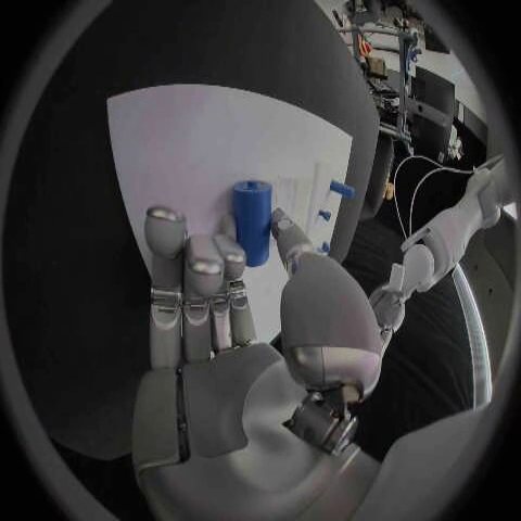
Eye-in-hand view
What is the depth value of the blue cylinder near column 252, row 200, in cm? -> Around 10.3 cm
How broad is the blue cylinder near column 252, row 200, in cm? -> Around 2.7 cm
